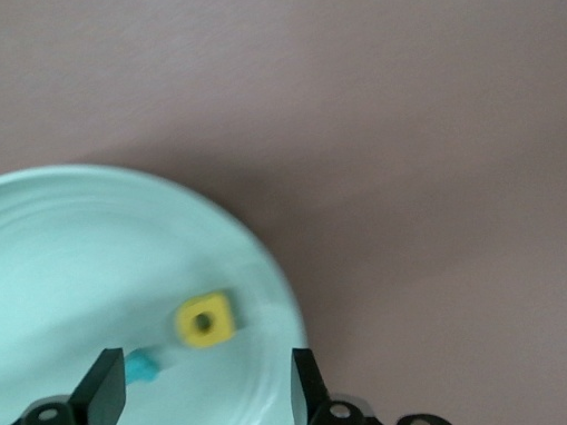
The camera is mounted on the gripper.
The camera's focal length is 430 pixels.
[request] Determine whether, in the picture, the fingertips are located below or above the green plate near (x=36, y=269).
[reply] Below.
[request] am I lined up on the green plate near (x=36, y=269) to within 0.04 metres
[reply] Nope.
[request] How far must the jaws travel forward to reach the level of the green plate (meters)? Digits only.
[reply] 0.036
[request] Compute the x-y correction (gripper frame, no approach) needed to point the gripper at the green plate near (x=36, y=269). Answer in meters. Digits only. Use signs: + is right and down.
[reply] -0.081, -0.029
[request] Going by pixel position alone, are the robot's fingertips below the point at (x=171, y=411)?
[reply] Nope.
